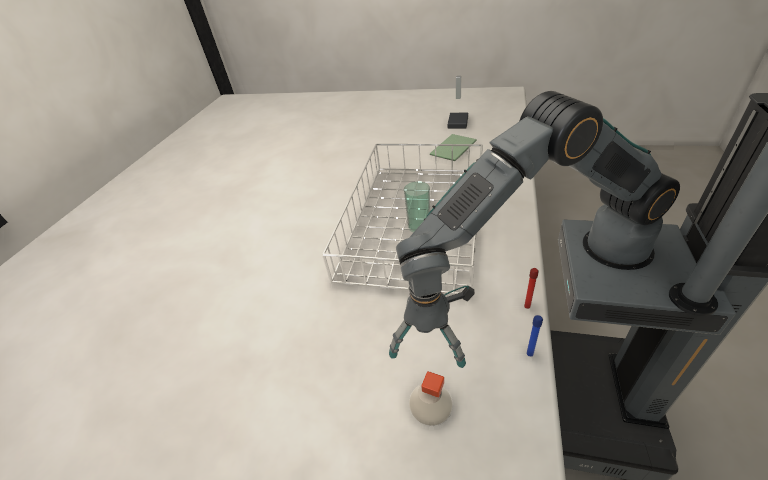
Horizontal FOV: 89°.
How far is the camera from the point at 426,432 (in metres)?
0.92

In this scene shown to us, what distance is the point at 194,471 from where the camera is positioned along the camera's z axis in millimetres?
912

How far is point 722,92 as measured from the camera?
2.70m

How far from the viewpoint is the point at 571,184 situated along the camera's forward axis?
2774 millimetres

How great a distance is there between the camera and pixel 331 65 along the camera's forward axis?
3169 millimetres

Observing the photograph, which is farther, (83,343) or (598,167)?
(83,343)

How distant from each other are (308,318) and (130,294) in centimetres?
68.3

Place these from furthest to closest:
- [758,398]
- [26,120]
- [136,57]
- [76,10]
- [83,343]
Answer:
[136,57]
[76,10]
[26,120]
[758,398]
[83,343]

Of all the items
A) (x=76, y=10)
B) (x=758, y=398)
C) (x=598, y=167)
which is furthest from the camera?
(x=76, y=10)

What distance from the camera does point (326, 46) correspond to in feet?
10.10

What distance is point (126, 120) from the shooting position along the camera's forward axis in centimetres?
247.1

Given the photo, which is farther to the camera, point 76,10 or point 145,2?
point 145,2

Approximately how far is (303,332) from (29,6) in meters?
2.18

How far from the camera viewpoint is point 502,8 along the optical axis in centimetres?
265.3

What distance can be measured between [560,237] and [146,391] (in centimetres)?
123.9

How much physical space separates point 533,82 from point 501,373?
2569 mm

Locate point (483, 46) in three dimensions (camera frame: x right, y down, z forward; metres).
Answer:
(0.718, -1.396, 2.833)

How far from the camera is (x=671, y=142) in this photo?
9.807ft

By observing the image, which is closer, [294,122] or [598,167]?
[598,167]

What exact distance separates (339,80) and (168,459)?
9.669ft

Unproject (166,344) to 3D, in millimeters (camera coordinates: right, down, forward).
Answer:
(-664, 319, 1200)

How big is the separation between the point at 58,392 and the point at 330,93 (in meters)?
2.15

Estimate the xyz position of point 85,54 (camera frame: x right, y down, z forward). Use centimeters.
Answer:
(-166.8, -103.7, 219.5)
